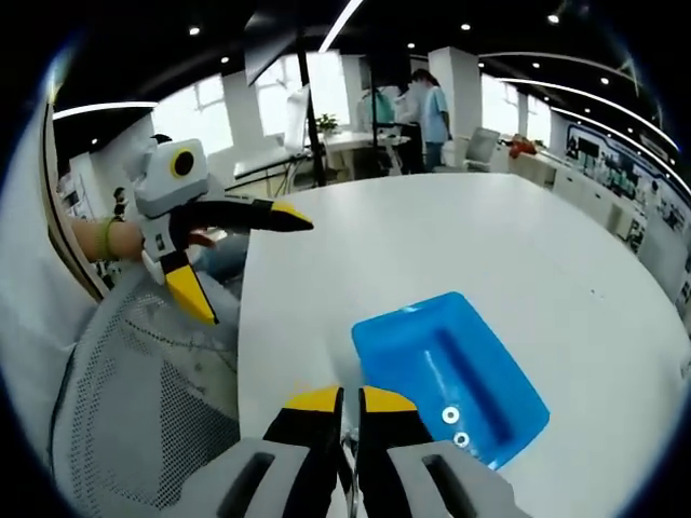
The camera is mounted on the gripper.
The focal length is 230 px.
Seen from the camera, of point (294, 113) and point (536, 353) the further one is point (294, 113).
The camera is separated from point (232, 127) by 294 cm.
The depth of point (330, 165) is 267 cm.
